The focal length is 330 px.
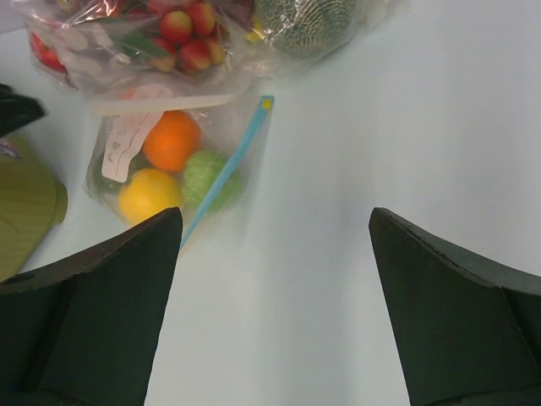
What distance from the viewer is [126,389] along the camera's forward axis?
0.103m

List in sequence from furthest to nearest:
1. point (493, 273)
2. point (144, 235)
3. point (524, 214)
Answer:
point (524, 214) > point (144, 235) > point (493, 273)

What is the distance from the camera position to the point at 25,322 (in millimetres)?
63

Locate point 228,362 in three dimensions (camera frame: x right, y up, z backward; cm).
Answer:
(-4.7, -19.4, -36.3)

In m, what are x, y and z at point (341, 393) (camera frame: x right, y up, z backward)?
(0.071, -0.201, -0.315)

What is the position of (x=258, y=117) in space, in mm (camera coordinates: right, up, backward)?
(-14, 92, -398)

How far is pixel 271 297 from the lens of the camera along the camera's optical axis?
0.362 metres

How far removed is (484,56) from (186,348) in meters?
0.466

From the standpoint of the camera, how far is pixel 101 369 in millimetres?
89

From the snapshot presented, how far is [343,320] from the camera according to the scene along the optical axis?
331 millimetres

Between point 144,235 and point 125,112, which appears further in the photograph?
point 125,112

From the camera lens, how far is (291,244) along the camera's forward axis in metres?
0.367

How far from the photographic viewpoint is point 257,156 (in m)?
0.400

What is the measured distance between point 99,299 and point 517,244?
0.344 m

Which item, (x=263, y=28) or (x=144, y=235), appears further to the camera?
(x=263, y=28)

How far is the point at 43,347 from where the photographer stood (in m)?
0.069

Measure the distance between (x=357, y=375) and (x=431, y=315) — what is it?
10.55 inches

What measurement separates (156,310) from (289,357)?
0.260 meters

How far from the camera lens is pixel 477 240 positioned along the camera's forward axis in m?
0.303

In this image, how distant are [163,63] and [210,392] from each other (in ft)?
1.239

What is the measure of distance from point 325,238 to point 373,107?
155mm

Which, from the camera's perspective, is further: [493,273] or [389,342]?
[389,342]

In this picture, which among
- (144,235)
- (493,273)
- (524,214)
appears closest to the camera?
(493,273)
